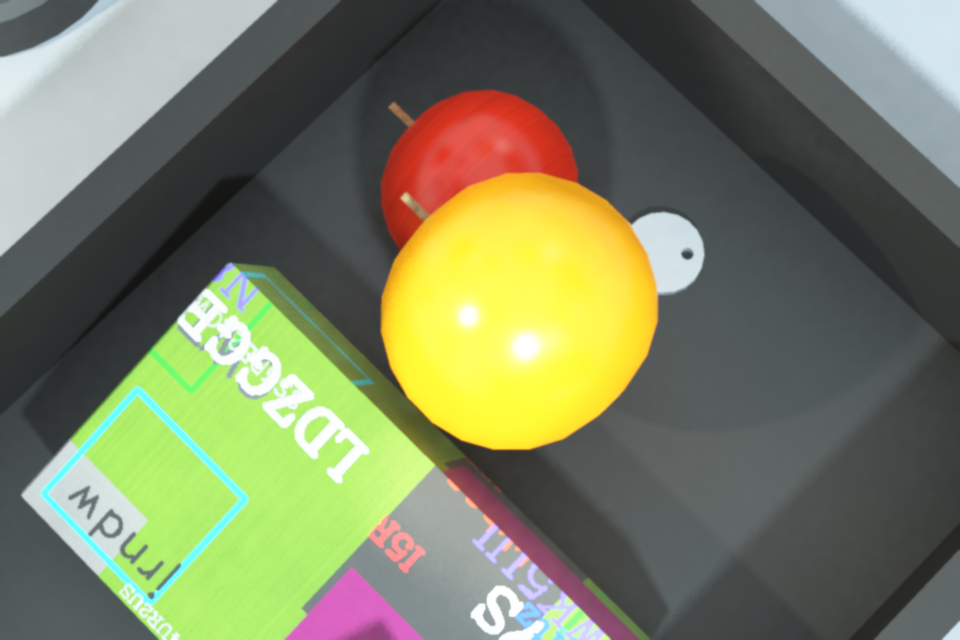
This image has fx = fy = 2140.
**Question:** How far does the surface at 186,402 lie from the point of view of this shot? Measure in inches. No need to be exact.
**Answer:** 24 inches.

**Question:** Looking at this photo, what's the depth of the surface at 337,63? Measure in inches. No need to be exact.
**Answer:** 26 inches.

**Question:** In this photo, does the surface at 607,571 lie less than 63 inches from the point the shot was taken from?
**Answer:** Yes.

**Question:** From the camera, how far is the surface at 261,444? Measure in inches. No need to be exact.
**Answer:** 24 inches.

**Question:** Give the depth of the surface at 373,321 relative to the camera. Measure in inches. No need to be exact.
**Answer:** 26 inches.

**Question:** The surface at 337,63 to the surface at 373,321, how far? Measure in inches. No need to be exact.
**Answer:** 3 inches.

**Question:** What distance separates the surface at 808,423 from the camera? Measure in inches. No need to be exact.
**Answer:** 26 inches.

